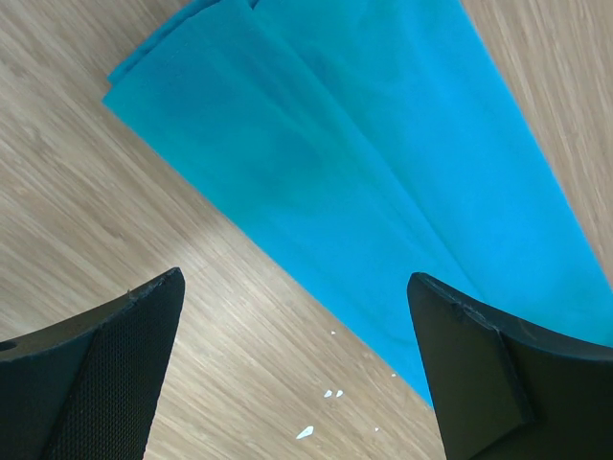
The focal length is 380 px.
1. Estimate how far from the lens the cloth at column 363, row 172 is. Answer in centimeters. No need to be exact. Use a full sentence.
In this image, the depth of the cloth at column 363, row 172 is roughly 26 centimeters.
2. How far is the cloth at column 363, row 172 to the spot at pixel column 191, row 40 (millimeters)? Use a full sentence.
The distance separating the cloth at column 363, row 172 and the spot at pixel column 191, row 40 is roughly 131 millimeters.
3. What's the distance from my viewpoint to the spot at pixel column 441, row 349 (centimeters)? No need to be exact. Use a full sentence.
Relative to the camera, the spot at pixel column 441, row 349 sits at a depth of 12 centimeters.
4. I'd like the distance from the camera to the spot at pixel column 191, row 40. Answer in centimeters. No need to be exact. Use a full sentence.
Seen from the camera, the spot at pixel column 191, row 40 lies at a depth of 20 centimeters.
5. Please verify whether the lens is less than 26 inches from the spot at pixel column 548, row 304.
Yes
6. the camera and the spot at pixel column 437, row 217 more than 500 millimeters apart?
No
